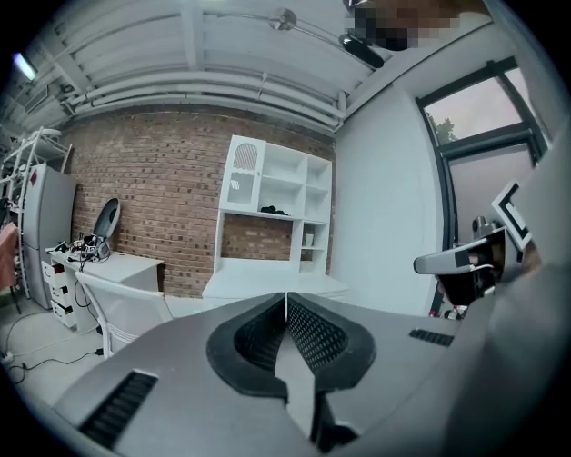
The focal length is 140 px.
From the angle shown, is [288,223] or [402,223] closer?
[402,223]

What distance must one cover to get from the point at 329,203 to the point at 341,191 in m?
0.472

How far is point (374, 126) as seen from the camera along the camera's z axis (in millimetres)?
1153

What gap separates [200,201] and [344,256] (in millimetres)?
1665

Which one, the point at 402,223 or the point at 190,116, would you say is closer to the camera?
the point at 402,223

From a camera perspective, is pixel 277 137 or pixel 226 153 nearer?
pixel 226 153

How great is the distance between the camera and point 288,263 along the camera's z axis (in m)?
1.390

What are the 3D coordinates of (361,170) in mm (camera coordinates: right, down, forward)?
(852, -654, 1359)

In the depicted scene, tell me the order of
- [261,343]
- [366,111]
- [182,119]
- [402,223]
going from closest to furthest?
[261,343] → [402,223] → [182,119] → [366,111]

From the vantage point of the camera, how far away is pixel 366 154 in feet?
4.211

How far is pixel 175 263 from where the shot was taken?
3.683 feet

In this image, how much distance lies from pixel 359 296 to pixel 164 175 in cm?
235.9

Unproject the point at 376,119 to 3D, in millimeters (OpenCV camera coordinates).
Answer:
(1009, -1206, 1105)

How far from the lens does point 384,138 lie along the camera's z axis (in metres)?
1.062

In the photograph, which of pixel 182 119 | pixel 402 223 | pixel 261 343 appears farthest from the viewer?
pixel 182 119

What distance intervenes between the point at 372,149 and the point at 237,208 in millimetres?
1491

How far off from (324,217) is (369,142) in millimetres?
1018

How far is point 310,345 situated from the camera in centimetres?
6.5

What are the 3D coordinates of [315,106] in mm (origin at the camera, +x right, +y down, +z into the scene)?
(333, -1335, 1188)

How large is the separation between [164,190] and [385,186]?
7.036 feet

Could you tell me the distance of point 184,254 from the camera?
115.7cm

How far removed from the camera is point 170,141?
3.493ft

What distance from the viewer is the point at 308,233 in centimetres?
149.9
